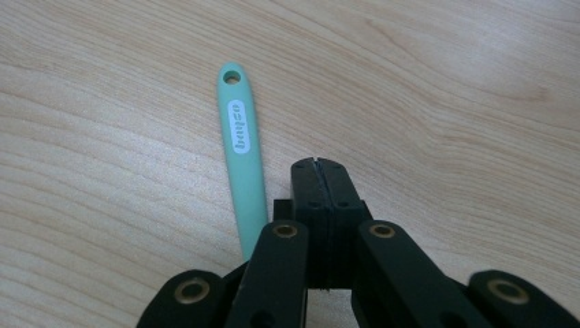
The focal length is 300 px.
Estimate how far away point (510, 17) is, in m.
0.162
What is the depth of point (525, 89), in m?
0.149
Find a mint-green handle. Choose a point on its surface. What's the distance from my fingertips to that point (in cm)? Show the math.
Where the fingertips would meet: at (312, 186), depth ≈ 11.2 cm
Mint-green handle: at (244, 157), depth ≈ 11.8 cm
Forward = object depth − fingertip depth = 11.8 − 11.2 = 0.6 cm
Right of the fingertips ≈ -2.7 cm
Down from the fingertips ≈ -1.1 cm
Straight-line distance = √(forward² + right² + down²) = √(0.6² + (-2.7)² + (-1.1)²) = 3.0 cm
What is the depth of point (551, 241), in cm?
12.6
